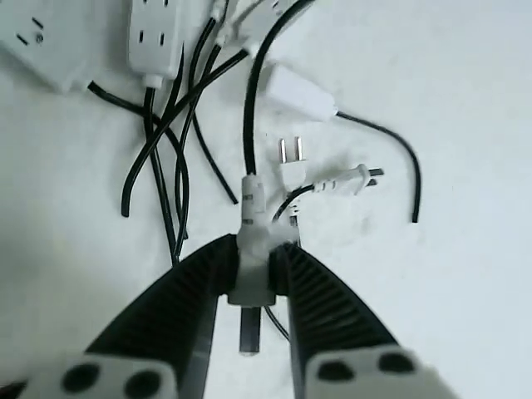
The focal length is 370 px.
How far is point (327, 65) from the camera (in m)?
0.271
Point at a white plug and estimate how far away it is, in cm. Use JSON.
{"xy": [253, 249], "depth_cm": 13.2}
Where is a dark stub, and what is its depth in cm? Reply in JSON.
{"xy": [248, 332], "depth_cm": 13.3}
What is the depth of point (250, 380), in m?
0.256
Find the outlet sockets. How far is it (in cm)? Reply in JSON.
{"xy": [159, 32], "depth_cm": 22.0}
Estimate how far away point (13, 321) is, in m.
0.215
